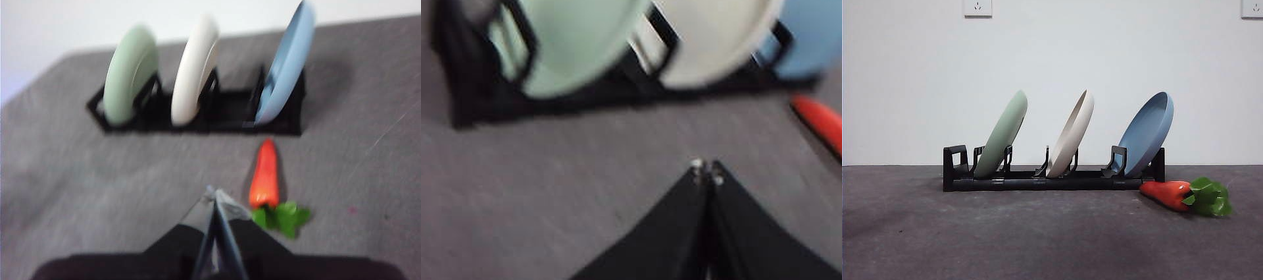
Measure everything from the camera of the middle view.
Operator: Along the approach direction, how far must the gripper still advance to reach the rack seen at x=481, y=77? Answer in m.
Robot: approximately 0.339 m
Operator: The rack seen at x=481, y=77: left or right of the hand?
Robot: left
